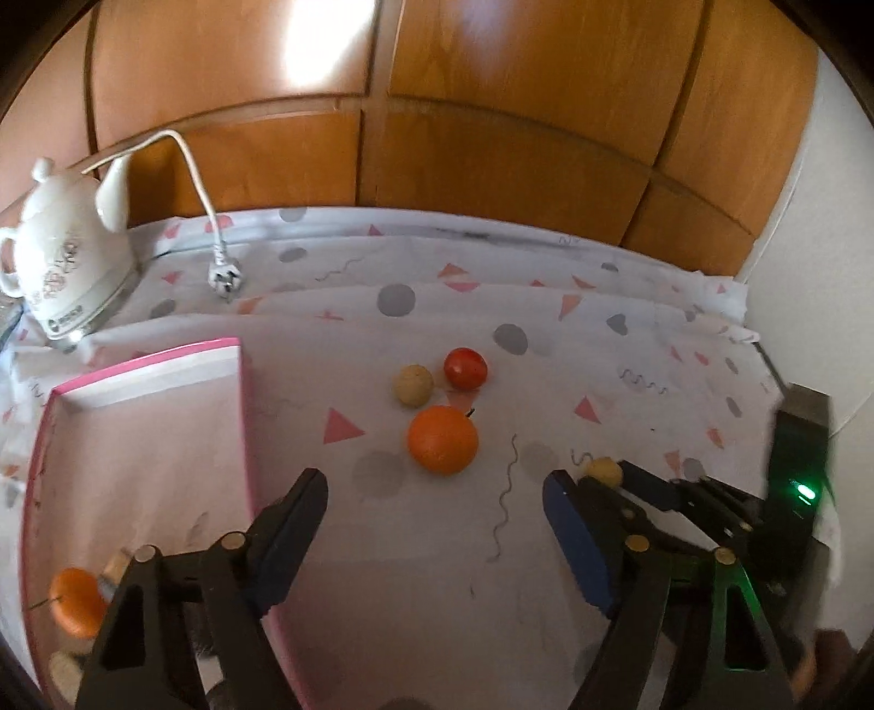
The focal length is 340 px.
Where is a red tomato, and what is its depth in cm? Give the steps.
Pixel: (465, 367)
Opposite edges: (443, 370), (488, 370)
Span in the image = 488 - 443 = 45 px
Real span: about 3.0 cm
Depth = focal length * real span / span in the image = 340 * 3.0 / 45 = 22.7 cm
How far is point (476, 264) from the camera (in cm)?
33.2
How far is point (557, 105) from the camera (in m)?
0.266
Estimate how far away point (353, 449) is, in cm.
18.6
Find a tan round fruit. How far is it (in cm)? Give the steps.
Pixel: (414, 385)
Opposite edges: (398, 401), (428, 371)
Span in the image = sqrt((428 - 398)^2 + (401 - 371)^2) = 42 px
Real span: about 2.6 cm
Depth = focal length * real span / span in the image = 340 * 2.6 / 42 = 21.0 cm
